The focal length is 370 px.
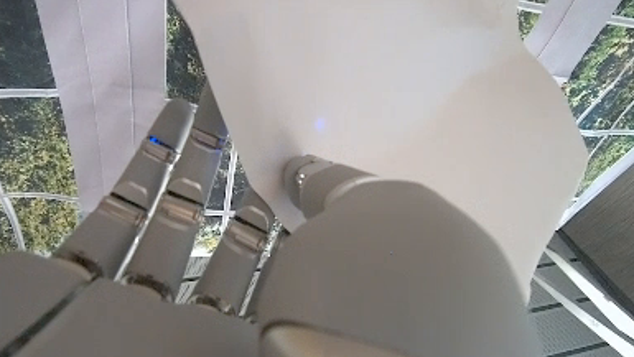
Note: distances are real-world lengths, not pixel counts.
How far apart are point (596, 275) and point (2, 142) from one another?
2.567m

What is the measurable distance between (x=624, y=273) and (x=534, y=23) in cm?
188.7

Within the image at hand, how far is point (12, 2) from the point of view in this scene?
0.407m

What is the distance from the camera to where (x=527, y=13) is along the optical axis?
64.8 centimetres

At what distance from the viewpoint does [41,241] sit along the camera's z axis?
64.4cm

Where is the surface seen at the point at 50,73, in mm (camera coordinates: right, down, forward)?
(-373, -137, 473)

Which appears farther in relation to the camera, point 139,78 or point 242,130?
point 139,78

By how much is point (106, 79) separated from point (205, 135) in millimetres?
472

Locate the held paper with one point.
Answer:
(386,56)

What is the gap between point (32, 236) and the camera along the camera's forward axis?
63.2 cm

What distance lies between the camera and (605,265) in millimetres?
2095

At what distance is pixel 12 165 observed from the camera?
534 mm

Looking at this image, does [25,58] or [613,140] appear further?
[613,140]

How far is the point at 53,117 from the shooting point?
1.680 feet

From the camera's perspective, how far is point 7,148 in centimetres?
51.4

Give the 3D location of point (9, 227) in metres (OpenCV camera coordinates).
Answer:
(-0.585, 0.084, 0.607)

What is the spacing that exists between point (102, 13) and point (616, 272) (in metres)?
2.438

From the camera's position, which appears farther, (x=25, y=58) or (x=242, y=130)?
(x=25, y=58)
